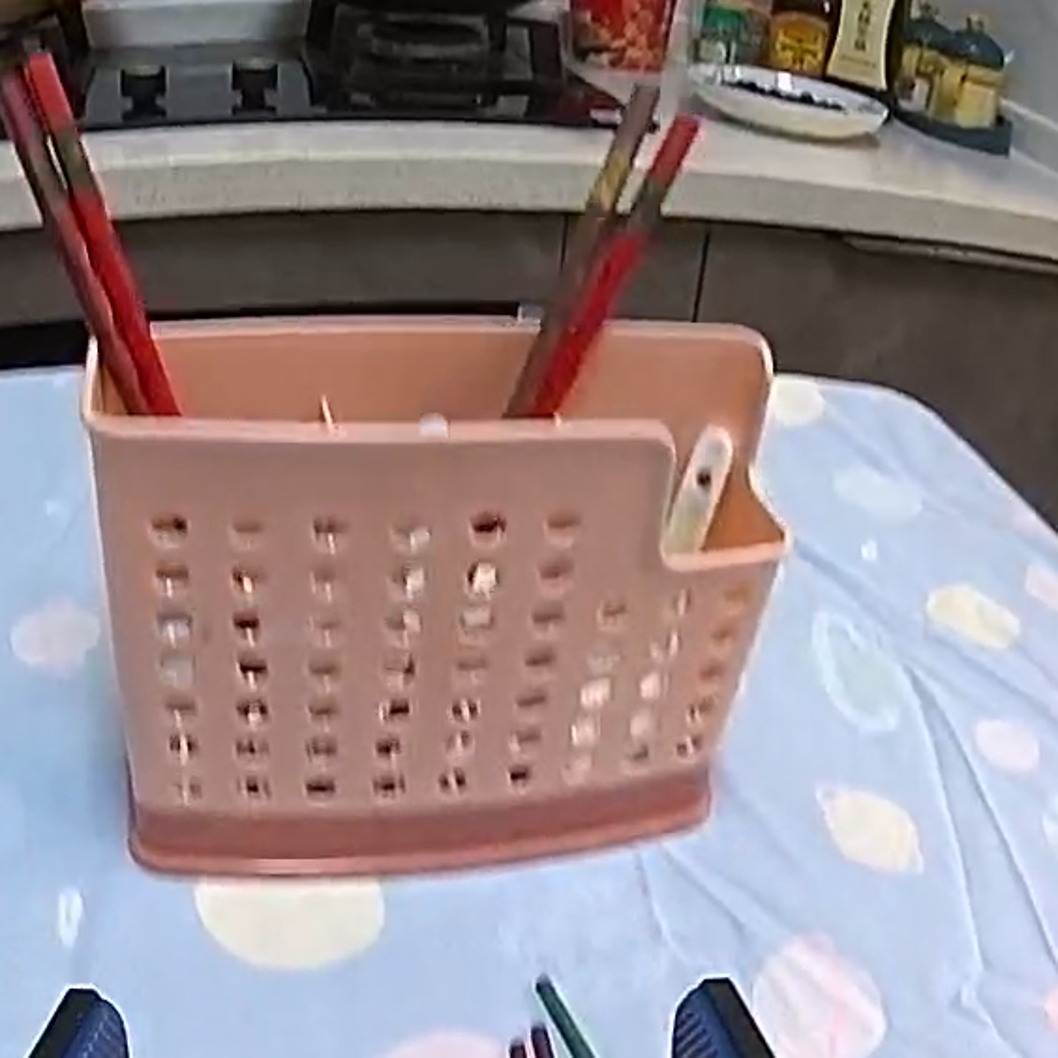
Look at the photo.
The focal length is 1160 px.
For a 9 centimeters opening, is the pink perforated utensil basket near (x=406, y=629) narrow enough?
no
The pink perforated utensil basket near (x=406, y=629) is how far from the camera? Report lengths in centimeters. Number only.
29.4
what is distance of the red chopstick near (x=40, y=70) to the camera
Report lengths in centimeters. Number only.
25.2
